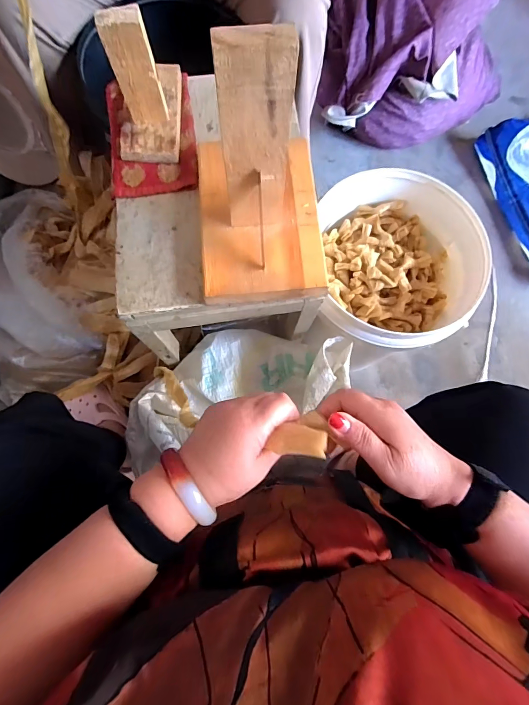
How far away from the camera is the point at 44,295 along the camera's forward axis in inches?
27.08

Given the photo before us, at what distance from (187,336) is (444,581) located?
0.652 m

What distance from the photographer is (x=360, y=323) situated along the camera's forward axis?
1.767ft

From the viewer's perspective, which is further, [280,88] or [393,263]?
[393,263]

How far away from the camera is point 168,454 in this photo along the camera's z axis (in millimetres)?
303

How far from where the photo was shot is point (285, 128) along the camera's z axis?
11.61 inches

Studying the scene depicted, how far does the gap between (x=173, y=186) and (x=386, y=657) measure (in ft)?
1.608

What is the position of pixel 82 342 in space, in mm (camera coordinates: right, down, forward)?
(-357, -20, 697)

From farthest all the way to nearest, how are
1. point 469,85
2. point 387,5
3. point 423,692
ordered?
1. point 469,85
2. point 387,5
3. point 423,692

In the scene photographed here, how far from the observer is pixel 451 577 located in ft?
0.738

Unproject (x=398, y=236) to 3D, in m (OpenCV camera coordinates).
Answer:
(0.247, -0.212, 0.653)

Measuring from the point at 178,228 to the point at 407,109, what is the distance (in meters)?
0.807

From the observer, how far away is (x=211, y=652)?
0.191 metres

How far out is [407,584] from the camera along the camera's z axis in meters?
0.216

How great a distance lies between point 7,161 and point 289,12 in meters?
0.741

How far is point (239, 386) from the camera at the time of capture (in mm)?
627

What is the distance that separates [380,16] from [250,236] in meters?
0.824

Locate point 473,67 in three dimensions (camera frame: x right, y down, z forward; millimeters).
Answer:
(540, -738, 922)

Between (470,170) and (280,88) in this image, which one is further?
(470,170)

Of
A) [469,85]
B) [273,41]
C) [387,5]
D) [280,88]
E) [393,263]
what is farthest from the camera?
[469,85]

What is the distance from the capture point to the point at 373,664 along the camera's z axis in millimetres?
178

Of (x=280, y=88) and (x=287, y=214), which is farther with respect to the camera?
(x=287, y=214)

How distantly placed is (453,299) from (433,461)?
43.8 cm
